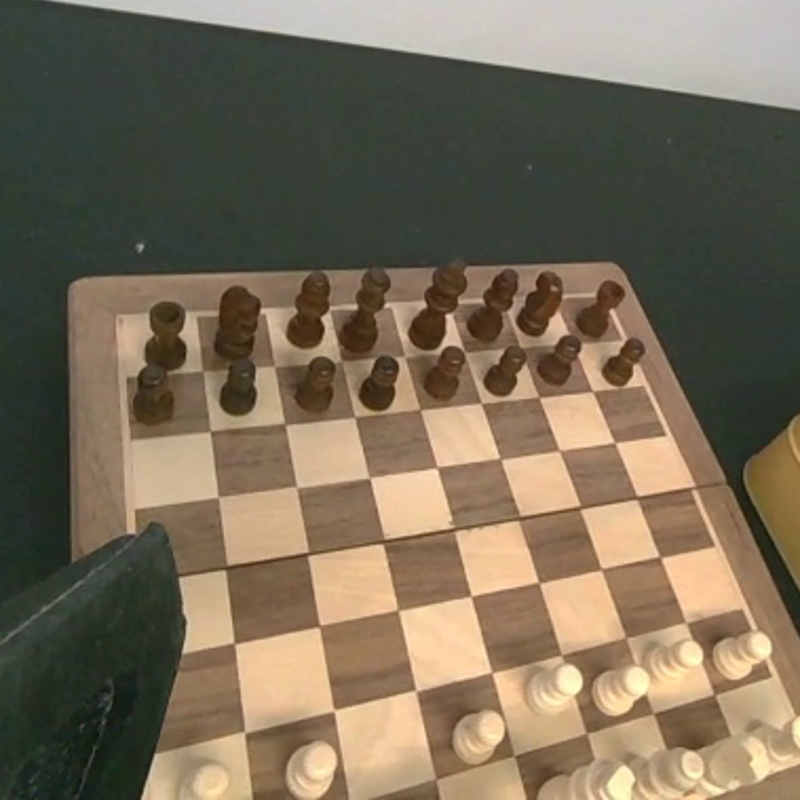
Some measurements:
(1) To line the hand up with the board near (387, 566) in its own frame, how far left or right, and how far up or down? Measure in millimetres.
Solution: left 48 / down 166
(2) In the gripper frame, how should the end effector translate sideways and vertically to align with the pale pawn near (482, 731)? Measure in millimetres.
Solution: left 9 / down 184
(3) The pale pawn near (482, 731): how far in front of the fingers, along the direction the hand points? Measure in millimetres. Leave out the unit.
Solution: 118
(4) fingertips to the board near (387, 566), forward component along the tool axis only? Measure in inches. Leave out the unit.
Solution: 7.0
